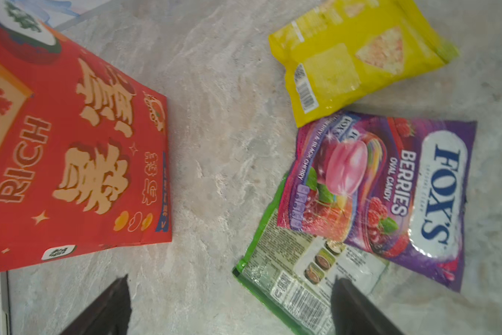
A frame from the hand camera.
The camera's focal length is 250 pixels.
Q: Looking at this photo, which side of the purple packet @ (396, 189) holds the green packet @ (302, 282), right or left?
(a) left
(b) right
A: (a) left
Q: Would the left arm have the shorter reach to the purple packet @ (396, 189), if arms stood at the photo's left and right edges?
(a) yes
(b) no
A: (b) no
